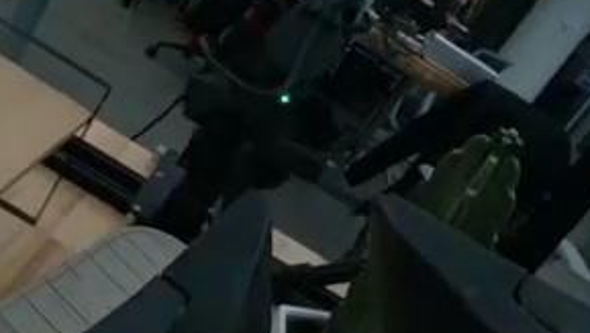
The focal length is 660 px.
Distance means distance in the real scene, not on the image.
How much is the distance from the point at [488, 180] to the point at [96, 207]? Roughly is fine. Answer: 19 in
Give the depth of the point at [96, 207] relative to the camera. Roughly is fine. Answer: 31 in
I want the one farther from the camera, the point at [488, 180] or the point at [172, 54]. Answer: The point at [172, 54]
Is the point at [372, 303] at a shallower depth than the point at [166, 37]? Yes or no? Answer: Yes
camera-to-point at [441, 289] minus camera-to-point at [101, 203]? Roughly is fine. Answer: -28 in
